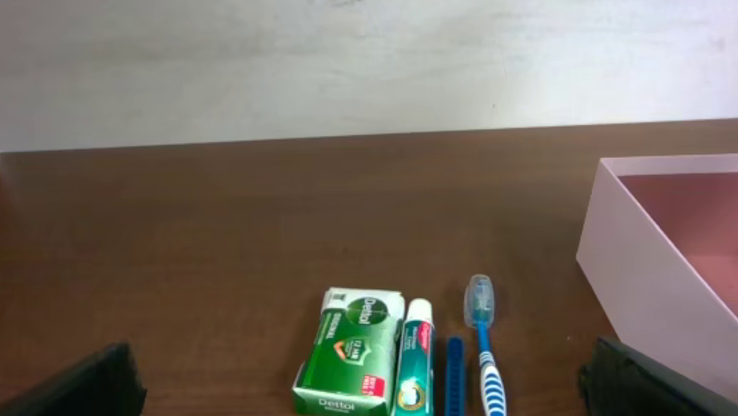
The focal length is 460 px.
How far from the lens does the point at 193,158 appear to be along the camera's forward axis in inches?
23.76

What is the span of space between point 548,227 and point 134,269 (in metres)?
0.378

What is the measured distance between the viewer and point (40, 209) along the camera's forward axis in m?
0.511

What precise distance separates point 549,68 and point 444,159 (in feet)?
0.599

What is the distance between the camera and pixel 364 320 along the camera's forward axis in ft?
0.982

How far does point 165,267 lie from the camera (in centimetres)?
40.9

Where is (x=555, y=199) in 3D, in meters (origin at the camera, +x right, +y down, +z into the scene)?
(0.190, -0.009, 0.471)

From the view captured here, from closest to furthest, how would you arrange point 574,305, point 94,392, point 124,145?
1. point 94,392
2. point 574,305
3. point 124,145

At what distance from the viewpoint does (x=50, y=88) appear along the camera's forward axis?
604 mm

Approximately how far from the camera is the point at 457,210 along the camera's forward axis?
18.21 inches

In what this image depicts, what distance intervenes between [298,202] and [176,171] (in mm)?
188

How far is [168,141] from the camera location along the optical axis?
2.114 ft

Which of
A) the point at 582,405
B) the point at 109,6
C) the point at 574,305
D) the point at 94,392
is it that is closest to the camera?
the point at 94,392

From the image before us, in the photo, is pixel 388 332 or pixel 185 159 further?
pixel 185 159

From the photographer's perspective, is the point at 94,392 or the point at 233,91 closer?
the point at 94,392

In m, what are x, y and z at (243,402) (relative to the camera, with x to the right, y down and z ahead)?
(-0.079, 0.122, 0.289)

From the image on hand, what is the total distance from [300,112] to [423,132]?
0.170 meters

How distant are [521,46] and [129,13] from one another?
0.482 metres

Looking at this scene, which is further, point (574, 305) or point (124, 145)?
point (124, 145)

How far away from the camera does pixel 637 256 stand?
0.946ft

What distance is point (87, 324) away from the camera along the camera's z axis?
1.160 feet

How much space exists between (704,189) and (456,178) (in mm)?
235

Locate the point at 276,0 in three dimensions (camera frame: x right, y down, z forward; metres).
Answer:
(-0.111, -0.246, 0.542)
